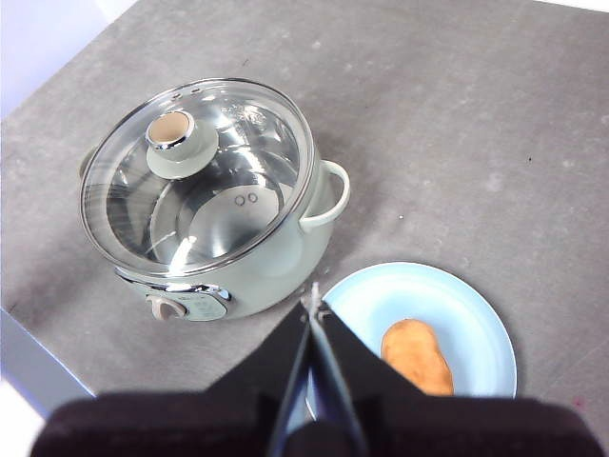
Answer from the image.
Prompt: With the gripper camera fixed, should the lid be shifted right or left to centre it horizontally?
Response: right

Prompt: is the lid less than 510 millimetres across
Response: yes

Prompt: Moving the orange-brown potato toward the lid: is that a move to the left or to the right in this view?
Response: left

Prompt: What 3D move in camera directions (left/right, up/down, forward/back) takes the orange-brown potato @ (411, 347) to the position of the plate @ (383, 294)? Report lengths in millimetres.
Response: left: 11 millimetres, up: 35 millimetres, forward: 78 millimetres

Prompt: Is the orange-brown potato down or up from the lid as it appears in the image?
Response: down

